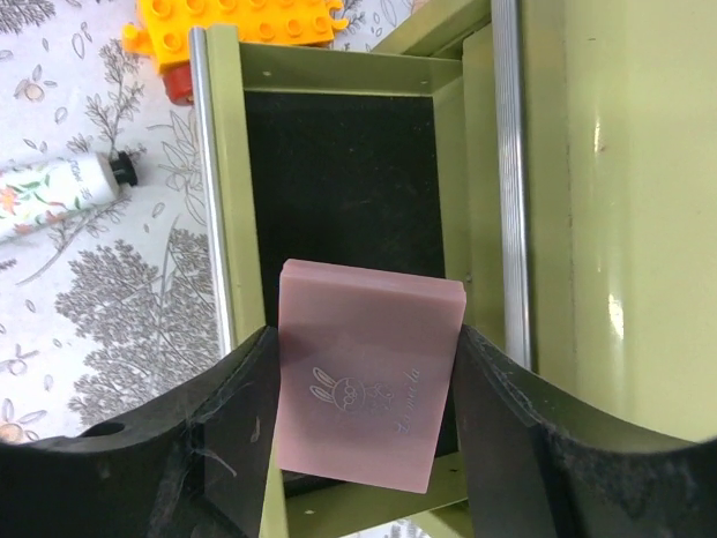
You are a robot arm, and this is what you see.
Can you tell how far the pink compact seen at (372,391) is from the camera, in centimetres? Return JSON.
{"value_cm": 14.3}
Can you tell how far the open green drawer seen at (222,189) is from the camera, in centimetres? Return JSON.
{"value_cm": 21.5}
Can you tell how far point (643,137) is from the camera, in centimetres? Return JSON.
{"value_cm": 15.8}
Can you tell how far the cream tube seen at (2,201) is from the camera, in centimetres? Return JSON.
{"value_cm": 22.3}
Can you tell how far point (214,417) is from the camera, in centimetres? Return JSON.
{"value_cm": 8.4}
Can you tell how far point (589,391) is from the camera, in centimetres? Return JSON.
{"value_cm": 16.2}
